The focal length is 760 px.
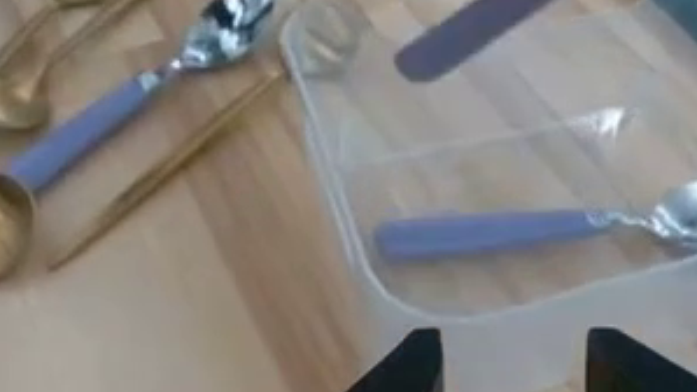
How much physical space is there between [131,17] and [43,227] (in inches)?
5.06

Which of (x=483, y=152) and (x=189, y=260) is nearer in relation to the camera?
(x=189, y=260)

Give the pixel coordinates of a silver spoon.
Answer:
(490, 12)

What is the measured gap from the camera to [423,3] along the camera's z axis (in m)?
0.401

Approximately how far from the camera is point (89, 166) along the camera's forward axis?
32.5 centimetres

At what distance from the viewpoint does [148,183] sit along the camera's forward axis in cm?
31.8

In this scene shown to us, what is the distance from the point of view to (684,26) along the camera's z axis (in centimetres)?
39.5

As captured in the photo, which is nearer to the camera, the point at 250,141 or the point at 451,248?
the point at 451,248

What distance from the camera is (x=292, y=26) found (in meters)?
0.371

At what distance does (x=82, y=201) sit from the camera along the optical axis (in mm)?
314

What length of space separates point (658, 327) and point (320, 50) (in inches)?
7.75

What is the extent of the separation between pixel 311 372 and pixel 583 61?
0.706 feet

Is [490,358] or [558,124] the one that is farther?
[558,124]

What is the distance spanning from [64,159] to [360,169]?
118 millimetres

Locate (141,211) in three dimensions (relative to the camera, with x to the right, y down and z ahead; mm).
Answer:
(-80, 6, 311)

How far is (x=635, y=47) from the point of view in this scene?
384 millimetres

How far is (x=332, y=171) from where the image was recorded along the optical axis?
32.5 centimetres

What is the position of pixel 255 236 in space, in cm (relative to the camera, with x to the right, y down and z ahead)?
(-3.5, 1.6, 30.2)
